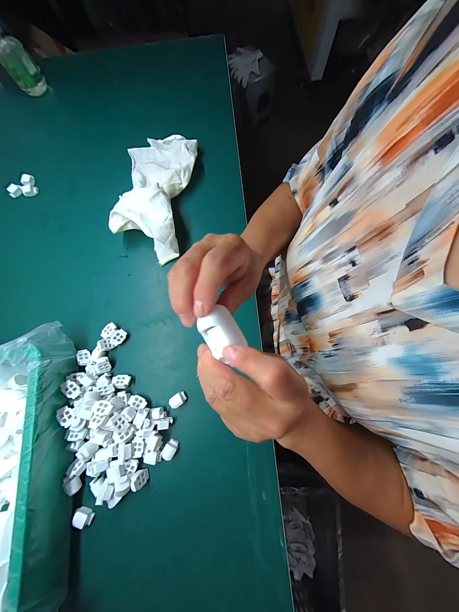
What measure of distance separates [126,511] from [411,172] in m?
0.501

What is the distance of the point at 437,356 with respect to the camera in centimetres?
14.9

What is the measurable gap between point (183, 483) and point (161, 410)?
0.109 metres

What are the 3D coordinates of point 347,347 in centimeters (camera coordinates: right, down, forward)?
(12.0, 4.3, 21.0)

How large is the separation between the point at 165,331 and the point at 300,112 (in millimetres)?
1814

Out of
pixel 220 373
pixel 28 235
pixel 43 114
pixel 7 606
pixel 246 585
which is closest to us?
pixel 220 373

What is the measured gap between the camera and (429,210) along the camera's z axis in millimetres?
144

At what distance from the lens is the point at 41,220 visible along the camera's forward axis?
0.426 meters

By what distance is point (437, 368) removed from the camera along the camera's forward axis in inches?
5.88

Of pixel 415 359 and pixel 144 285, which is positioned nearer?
pixel 415 359

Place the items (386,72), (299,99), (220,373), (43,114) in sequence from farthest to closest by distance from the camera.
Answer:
(299,99)
(43,114)
(386,72)
(220,373)

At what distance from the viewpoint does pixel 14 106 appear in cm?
49.5

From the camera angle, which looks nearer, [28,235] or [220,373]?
[220,373]

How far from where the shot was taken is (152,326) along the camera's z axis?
35.5 cm

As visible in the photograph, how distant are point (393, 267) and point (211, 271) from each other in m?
0.149

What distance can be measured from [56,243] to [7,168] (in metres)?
0.195

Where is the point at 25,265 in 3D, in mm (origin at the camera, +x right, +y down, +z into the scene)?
(-423, -81, 429)

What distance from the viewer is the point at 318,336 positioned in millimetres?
241

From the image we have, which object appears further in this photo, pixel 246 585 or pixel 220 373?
pixel 246 585

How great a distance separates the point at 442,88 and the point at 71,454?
0.547 meters

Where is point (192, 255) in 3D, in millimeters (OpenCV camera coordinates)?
(-29, -38, 161)

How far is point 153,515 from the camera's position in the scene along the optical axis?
289 mm

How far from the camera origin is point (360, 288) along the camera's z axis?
0.643 feet
